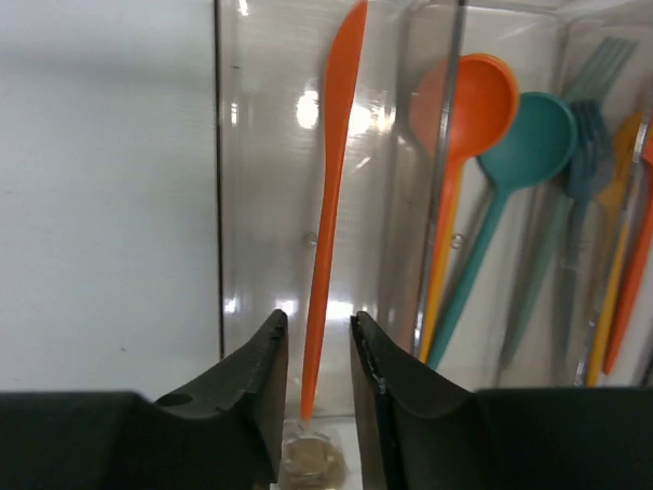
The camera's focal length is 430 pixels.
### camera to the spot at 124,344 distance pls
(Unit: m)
0.215 metres.

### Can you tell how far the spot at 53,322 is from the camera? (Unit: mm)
The camera is 207 millimetres from the spot at 53,322.

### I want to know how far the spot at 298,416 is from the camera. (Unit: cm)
23.8 centimetres from the camera.

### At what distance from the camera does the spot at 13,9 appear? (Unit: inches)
It's 6.6 inches away.

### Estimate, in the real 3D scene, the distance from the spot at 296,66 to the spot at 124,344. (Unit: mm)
~161 millimetres

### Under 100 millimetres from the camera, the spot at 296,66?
No

